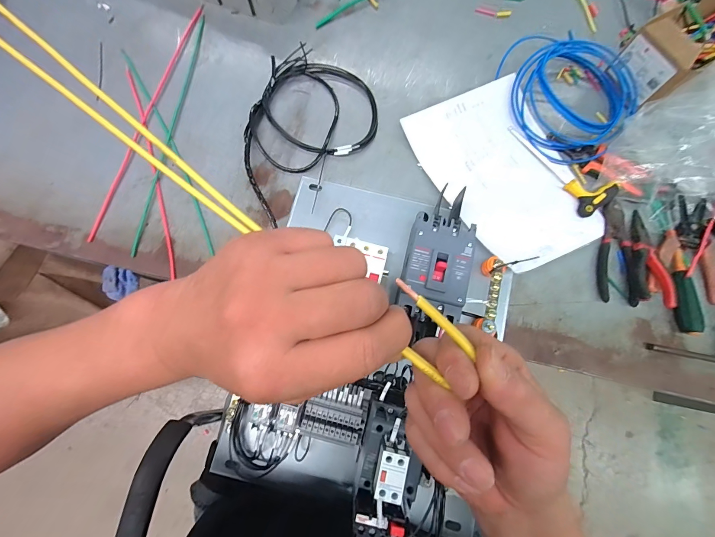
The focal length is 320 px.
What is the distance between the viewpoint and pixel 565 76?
54.3 cm

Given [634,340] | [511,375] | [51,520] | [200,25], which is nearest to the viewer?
[511,375]

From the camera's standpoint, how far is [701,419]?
3.302 feet

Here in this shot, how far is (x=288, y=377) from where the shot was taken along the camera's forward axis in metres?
0.137

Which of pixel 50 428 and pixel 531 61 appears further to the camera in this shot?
pixel 531 61

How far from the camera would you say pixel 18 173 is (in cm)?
50.0

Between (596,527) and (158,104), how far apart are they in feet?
4.923

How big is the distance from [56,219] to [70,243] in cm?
5.2

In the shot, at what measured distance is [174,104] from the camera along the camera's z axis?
527 mm

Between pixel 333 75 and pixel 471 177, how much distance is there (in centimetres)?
28.5

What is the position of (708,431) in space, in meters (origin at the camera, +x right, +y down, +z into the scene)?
(1.106, 0.512, 1.005)

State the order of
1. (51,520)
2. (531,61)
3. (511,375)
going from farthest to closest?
(51,520), (531,61), (511,375)

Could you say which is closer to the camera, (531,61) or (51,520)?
(531,61)

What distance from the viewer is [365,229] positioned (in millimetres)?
462

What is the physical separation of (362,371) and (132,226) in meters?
0.479

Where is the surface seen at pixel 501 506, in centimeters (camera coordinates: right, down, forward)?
(8.9, 14.8, 19.8)

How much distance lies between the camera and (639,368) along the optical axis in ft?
1.422

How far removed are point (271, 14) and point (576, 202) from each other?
58.4 cm

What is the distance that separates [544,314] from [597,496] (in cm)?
90.6

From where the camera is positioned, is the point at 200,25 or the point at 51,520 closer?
the point at 200,25

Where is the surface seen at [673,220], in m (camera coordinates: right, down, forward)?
(0.457, -0.070, 0.462)

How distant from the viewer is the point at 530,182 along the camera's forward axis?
494 millimetres

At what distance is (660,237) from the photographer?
46.4 centimetres
